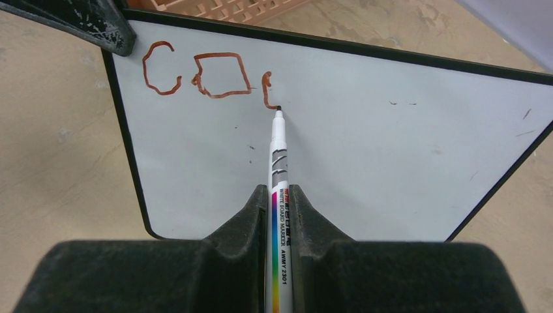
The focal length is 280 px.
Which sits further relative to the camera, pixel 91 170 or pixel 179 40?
pixel 91 170

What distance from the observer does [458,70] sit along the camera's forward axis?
170mm

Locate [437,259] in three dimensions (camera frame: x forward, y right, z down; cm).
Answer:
(3.3, 1.8, 1.2)

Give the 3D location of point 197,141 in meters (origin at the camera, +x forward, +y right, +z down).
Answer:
(0.204, -0.060, -0.014)

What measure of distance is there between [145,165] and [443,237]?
10.85 inches

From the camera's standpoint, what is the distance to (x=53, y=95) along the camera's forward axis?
1.031ft

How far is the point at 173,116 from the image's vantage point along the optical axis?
191 millimetres

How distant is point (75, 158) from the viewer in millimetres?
303

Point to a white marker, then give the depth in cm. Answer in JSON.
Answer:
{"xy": [279, 189], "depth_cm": 13.5}

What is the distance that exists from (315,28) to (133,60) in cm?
28.8

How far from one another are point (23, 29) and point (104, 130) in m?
0.158

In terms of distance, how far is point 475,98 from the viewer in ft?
0.593

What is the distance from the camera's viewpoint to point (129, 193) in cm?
30.3

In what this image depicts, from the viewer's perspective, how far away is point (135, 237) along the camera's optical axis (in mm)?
294

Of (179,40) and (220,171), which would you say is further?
(220,171)

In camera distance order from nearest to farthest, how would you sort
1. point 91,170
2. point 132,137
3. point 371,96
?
point 371,96, point 132,137, point 91,170

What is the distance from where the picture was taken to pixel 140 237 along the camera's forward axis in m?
0.295

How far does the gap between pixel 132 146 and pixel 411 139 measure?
0.201m
